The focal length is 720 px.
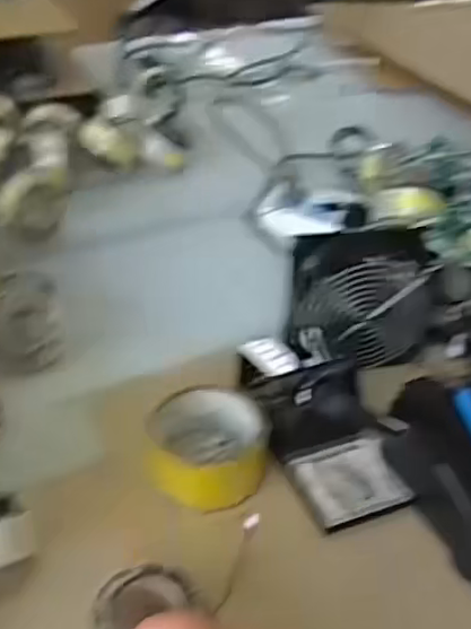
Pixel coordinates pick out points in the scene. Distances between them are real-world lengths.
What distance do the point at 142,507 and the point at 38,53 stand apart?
30.72 inches

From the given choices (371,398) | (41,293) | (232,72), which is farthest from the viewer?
(232,72)

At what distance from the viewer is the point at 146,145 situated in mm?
930

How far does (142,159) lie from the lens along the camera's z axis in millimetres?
923

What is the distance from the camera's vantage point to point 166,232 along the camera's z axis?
855 mm

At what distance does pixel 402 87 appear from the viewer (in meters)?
1.164

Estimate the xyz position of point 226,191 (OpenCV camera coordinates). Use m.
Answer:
(-0.010, -0.149, 0.916)

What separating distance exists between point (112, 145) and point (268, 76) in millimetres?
409

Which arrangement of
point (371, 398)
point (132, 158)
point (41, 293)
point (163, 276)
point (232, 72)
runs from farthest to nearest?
1. point (232, 72)
2. point (132, 158)
3. point (163, 276)
4. point (41, 293)
5. point (371, 398)

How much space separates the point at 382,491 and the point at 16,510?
250mm

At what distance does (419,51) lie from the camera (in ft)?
5.236

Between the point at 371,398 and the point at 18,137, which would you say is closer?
the point at 371,398

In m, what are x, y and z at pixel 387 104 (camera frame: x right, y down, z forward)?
(0.230, -0.311, 1.119)

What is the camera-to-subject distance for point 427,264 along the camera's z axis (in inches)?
22.74

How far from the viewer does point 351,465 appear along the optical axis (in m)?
0.519

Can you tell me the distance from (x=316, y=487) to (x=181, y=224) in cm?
44.1

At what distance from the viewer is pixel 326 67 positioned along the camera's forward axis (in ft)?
4.012

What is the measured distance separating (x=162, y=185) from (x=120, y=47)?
50.3 centimetres

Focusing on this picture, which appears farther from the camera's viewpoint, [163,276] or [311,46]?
[311,46]

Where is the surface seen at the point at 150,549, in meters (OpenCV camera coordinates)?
(-0.067, 0.184, 0.548)

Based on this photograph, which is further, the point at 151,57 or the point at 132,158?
the point at 151,57

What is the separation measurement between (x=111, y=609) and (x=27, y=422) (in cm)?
23.3

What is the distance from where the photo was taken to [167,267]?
0.827m
